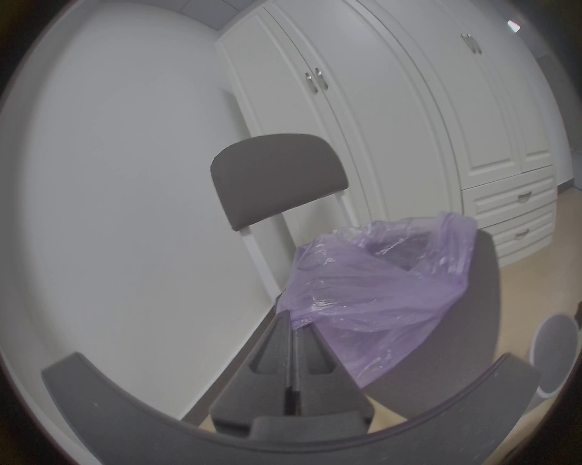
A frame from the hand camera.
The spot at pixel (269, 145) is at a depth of 361 mm.
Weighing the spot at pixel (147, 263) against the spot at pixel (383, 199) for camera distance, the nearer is the spot at pixel (147, 263).
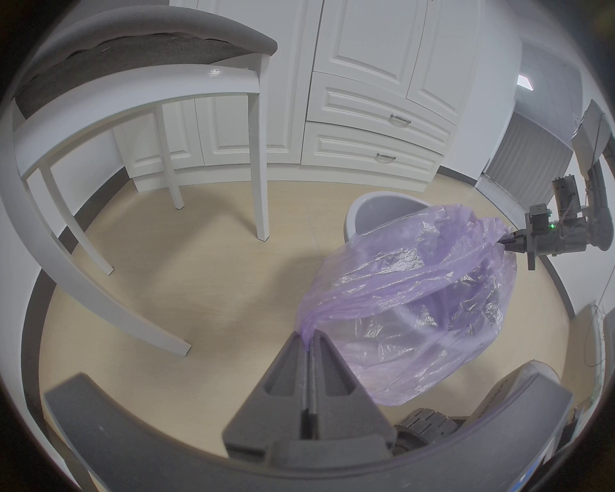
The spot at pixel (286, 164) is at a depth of 659 mm.
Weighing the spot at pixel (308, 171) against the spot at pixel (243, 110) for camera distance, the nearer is the spot at pixel (243, 110).
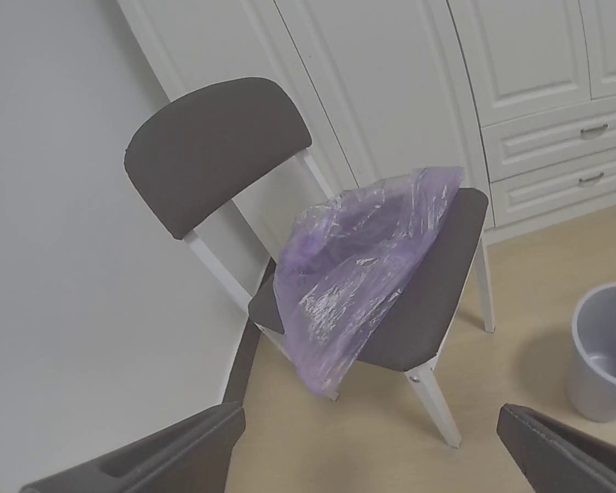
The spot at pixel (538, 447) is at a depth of 51 mm.
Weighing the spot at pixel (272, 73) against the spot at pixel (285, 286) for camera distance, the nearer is the spot at pixel (285, 286).
